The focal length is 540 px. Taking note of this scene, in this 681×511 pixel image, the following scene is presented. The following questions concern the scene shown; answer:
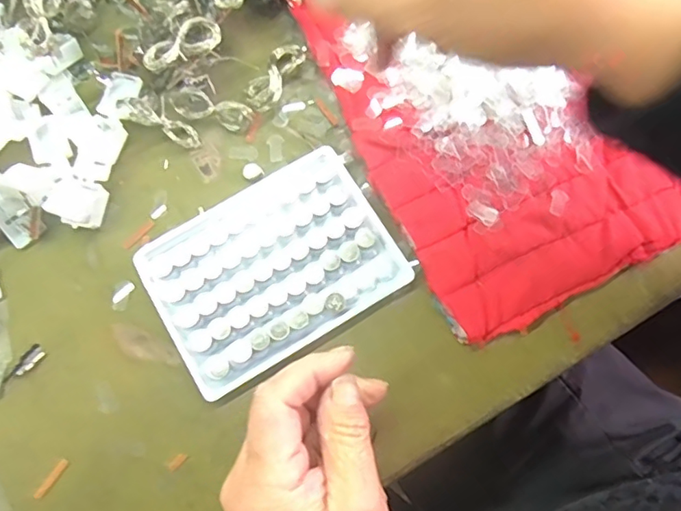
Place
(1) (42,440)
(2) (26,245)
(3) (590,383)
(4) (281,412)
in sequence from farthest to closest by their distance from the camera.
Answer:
(3) (590,383) > (2) (26,245) > (1) (42,440) > (4) (281,412)

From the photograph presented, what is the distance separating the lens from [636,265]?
0.992 feet

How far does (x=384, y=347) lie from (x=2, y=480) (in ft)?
0.679

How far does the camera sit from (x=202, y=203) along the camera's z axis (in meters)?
0.316

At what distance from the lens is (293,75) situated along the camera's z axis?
1.106 feet

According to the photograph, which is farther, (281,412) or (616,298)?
(616,298)

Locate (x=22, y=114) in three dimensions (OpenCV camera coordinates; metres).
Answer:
(-0.189, -0.084, 0.319)

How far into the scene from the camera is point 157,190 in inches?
12.60

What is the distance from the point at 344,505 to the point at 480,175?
194 millimetres

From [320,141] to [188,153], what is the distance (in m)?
0.080

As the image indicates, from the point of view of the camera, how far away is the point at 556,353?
0.959ft

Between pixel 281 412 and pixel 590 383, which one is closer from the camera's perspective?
pixel 281 412

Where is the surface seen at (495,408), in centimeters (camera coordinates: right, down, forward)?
(8.2, 8.1, 28.5)

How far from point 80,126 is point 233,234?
0.118 metres

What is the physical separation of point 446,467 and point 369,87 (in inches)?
10.29

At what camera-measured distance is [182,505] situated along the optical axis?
27.4cm

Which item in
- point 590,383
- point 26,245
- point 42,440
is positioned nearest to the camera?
point 42,440

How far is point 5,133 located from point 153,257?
0.116 metres

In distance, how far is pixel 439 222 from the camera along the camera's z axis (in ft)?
1.007

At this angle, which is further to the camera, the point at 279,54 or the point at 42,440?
the point at 279,54

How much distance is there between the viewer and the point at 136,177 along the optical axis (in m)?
0.323

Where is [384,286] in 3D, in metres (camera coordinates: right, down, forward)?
(0.024, 0.017, 0.301)

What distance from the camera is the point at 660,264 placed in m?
0.306
